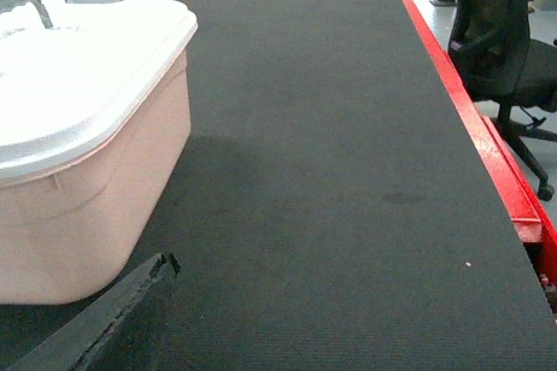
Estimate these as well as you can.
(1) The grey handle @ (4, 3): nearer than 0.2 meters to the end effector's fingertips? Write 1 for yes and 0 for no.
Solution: 0
